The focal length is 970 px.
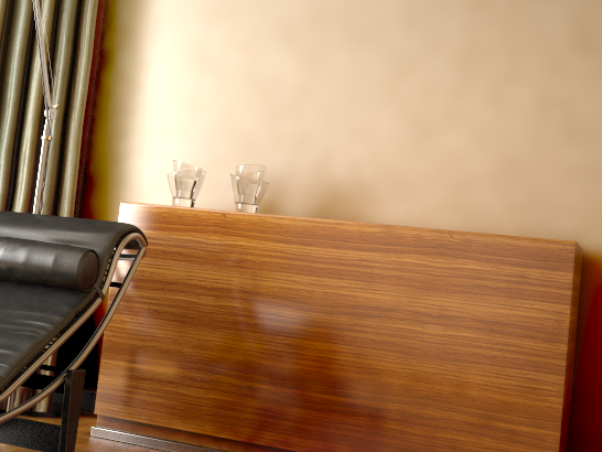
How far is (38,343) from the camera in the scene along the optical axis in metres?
2.73

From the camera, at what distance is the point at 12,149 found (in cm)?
396

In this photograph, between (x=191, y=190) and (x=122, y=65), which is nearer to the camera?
(x=191, y=190)

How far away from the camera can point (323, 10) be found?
3.99 m

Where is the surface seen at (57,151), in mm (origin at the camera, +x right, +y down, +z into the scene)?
(-1019, -312, 4021)

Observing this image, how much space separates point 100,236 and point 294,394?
2.96 feet

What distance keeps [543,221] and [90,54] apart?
1.98 meters

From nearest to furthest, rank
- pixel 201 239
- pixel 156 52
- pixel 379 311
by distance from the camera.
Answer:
pixel 379 311
pixel 201 239
pixel 156 52

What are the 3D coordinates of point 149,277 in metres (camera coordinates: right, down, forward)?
(-0.57, 0.19, 3.66)

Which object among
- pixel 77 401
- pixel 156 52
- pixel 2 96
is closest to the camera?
pixel 77 401

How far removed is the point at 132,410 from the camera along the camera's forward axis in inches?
143

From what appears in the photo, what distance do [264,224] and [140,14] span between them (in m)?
1.33

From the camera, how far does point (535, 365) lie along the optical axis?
319cm

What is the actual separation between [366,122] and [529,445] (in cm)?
140

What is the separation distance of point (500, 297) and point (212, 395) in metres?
1.08

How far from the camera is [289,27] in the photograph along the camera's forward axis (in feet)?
13.2

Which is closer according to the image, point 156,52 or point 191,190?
point 191,190

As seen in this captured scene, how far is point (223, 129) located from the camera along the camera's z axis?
13.4 feet

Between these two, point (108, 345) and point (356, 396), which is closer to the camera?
point (356, 396)

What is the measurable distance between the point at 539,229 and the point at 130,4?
203cm

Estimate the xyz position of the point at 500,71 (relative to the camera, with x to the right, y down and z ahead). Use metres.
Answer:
(0.76, -0.59, 3.74)

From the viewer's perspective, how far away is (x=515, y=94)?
3.72 m

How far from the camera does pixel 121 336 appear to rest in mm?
3673
